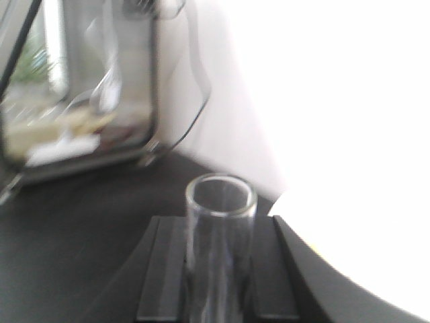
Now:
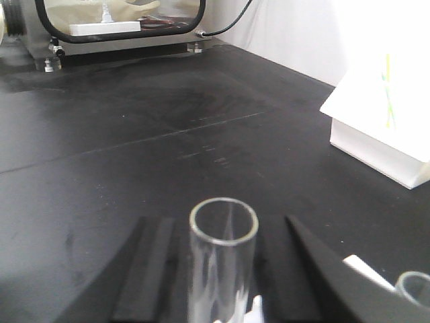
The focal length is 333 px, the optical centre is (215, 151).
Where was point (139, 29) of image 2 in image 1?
[95, 146]
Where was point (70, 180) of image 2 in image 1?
out of view
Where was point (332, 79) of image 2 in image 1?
[273, 185]
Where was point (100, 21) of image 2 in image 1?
[59, 141]
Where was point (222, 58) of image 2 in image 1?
[175, 165]
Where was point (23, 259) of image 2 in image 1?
out of view
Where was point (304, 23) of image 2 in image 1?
[244, 137]
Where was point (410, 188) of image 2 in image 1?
hidden
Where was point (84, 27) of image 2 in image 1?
[44, 150]
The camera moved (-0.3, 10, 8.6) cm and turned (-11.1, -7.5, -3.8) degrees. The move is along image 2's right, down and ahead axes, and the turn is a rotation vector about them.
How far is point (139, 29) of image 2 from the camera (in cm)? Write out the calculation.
In image 1: (95, 146)
Lens distortion: small
Corrected for the turn = (95, 146) rotated by (11.1, 7.5, 3.8) degrees = (143, 75)
Disparity in y = 75 - 29 = 46 px
Pixels from centre = 75 - 151 = -76 px
Depth = (focal length * move down - pixels from centre * move ahead) / disparity = (333 * 10 - (-76) * 8.6) / 46 = (3330 - (-653.6)) / 46 = 3983.6 / 46 = 86.6 cm
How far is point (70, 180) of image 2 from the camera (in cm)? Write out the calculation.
In image 1: out of view, so can't triangulate
Depth by eye: about 42.9 cm
